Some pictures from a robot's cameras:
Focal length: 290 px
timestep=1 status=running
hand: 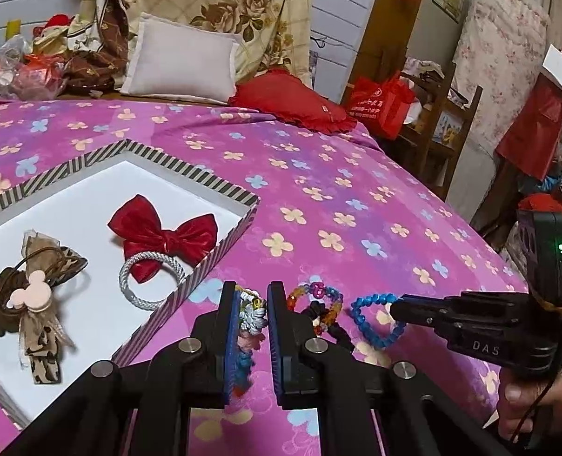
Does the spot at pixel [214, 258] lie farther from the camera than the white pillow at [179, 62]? No.
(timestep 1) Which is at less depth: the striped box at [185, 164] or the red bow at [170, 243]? The red bow.
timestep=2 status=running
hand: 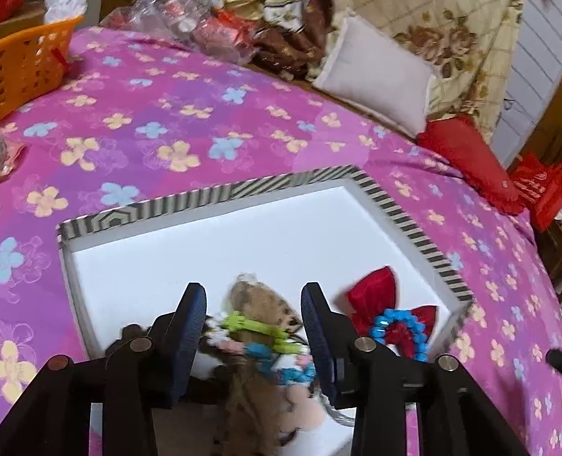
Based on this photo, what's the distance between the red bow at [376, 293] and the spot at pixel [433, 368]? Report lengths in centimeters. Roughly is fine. 16 cm.
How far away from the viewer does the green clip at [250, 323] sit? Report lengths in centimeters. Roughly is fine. 16 cm.
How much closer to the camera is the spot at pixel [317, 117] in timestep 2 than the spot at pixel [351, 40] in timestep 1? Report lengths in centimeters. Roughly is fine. 69 cm.
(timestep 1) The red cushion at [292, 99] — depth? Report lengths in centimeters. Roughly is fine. 86 cm.
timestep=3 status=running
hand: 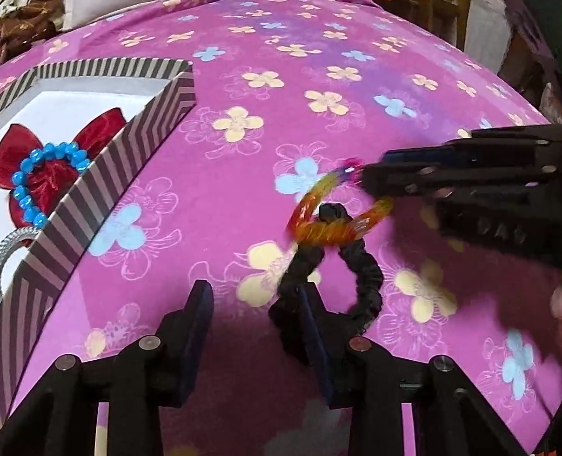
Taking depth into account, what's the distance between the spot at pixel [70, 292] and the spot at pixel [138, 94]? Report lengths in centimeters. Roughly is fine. 18 cm.
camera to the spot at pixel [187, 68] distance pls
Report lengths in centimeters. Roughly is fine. 18 cm.
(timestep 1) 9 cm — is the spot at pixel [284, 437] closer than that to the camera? No.
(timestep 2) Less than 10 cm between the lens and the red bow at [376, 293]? No.
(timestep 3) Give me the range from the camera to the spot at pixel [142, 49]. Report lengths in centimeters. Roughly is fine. 29 cm.
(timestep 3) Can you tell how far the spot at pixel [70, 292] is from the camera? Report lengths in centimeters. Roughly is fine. 12 cm.
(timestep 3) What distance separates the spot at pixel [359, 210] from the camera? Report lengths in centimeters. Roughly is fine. 17 cm.
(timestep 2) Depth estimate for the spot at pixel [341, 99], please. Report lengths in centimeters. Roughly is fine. 82 cm.
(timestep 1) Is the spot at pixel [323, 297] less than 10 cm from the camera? No.
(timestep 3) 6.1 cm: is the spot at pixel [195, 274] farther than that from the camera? Yes.
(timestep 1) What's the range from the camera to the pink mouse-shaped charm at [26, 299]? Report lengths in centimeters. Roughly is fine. 13 cm.
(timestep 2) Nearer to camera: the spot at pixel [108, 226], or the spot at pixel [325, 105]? The spot at pixel [108, 226].
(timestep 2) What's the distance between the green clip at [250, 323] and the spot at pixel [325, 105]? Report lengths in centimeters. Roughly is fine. 57 cm.
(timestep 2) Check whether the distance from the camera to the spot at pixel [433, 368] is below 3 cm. No.
